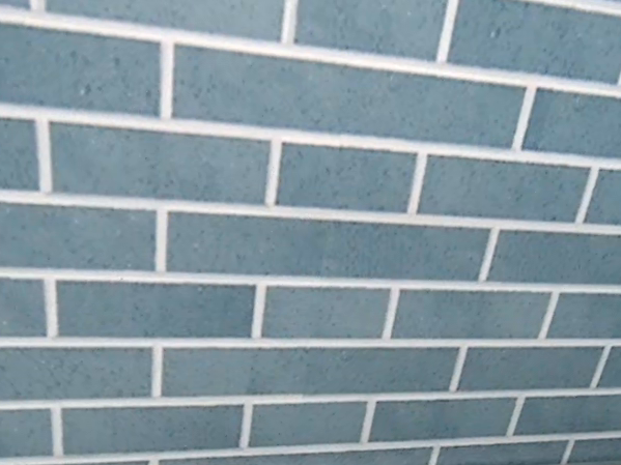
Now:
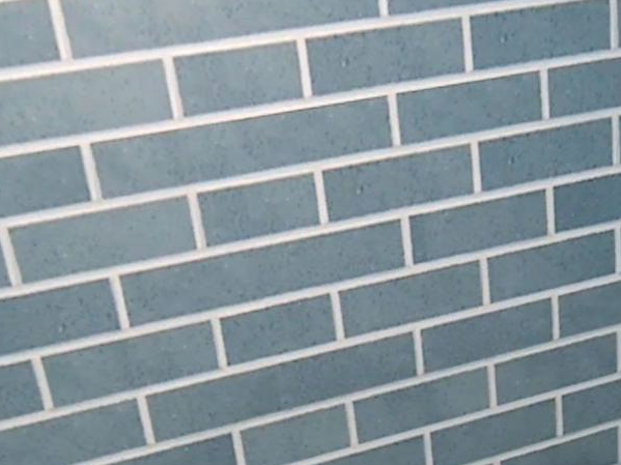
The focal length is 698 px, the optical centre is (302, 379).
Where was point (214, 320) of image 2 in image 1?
[274, 142]
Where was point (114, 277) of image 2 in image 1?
[168, 43]
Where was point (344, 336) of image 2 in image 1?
[416, 210]
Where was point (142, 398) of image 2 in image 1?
[163, 212]
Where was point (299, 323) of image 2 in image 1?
[371, 178]
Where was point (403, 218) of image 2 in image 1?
[531, 87]
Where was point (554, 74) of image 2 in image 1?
out of view
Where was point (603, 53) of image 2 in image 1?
out of view
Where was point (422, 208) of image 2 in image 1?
[555, 83]
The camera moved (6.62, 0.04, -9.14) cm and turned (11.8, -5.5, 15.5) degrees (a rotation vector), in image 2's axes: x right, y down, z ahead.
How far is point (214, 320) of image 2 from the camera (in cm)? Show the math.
In image 1: (274, 142)
Lens distortion: small, but non-square pixels can throw off triangulation
Estimated depth ≈ 51.6 cm
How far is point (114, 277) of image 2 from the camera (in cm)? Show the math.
In image 1: (168, 43)
Lens distortion: small, but non-square pixels can throw off triangulation
Estimated depth ≈ 48.7 cm
